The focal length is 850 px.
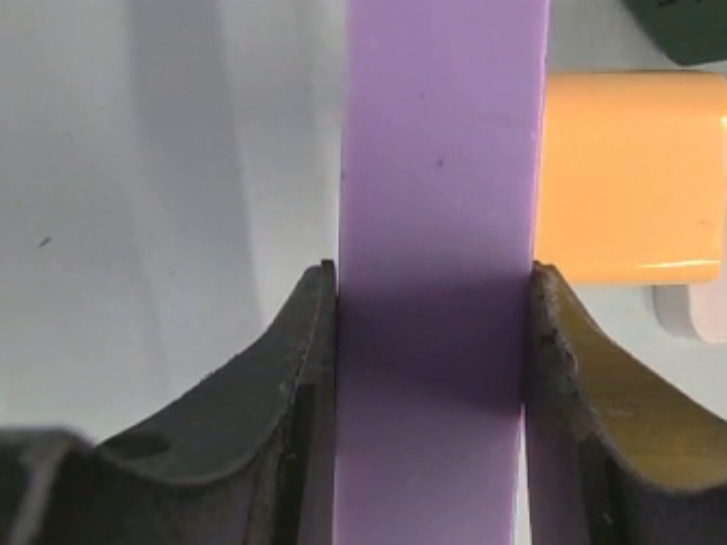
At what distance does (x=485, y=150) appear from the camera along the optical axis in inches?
4.53

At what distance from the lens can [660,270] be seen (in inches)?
5.85

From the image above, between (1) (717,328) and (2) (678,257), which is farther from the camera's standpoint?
(1) (717,328)

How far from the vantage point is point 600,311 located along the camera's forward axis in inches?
10.73

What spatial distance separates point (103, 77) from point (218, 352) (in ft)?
0.239

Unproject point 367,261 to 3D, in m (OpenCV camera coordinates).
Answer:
(0.001, -0.002, 0.120)

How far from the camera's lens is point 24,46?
192 millimetres

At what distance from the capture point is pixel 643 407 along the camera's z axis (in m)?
0.080

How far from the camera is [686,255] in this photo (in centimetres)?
14.8

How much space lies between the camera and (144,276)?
208 millimetres

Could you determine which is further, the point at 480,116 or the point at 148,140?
the point at 148,140

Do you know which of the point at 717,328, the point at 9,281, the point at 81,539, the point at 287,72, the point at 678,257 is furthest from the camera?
the point at 717,328

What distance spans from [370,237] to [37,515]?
88 millimetres

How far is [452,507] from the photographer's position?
0.130 metres

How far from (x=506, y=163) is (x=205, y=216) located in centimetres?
11.4

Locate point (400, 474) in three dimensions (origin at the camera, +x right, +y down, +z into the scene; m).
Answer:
(0.004, 0.022, 0.094)

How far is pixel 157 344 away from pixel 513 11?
134 millimetres

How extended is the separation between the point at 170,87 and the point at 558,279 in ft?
0.394

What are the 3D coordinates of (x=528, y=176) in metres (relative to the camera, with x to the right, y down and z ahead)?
(0.023, -0.014, 0.116)

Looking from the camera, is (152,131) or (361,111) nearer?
(361,111)

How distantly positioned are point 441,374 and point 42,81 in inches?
4.88

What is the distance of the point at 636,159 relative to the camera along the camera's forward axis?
0.141m

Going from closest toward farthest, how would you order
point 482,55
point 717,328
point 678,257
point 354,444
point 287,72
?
point 354,444 < point 482,55 < point 678,257 < point 287,72 < point 717,328
